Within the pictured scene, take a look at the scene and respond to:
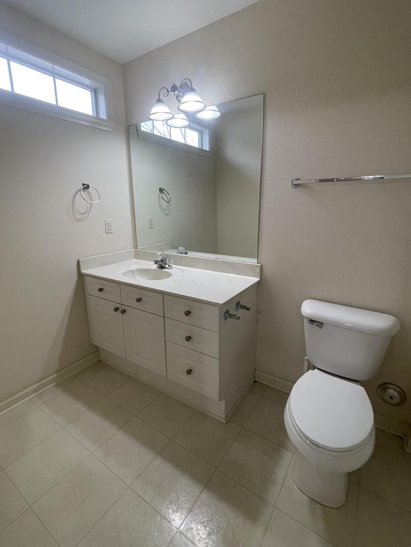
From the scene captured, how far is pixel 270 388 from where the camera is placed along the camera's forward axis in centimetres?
192

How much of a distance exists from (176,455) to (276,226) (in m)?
1.45

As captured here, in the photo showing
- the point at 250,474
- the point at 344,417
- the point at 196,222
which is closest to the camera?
the point at 344,417

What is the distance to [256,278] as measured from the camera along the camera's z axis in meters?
1.76

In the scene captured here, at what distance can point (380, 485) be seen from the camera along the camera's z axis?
1.28m

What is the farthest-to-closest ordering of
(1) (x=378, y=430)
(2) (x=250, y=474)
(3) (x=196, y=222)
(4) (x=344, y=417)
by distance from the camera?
(3) (x=196, y=222) → (1) (x=378, y=430) → (2) (x=250, y=474) → (4) (x=344, y=417)

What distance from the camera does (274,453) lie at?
4.73ft

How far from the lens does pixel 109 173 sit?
206 cm

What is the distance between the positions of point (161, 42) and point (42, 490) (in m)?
2.76

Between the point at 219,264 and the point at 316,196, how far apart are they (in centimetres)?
78

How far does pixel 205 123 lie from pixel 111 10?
82 centimetres

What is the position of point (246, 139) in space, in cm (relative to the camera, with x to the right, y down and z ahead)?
(27, -89, 167)

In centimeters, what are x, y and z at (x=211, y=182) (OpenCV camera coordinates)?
(4, -71, 195)

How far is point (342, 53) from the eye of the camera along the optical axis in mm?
1283

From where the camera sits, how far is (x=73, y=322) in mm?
2027

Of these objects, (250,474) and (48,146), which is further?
(48,146)

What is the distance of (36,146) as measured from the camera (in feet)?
5.31

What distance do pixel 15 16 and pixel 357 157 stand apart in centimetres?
213

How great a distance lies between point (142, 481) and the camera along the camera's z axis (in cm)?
130

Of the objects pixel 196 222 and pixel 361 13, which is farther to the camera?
pixel 196 222

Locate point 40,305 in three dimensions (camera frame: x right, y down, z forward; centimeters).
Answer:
(-116, 22, 180)

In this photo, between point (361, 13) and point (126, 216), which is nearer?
point (361, 13)

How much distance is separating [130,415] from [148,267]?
3.49 feet
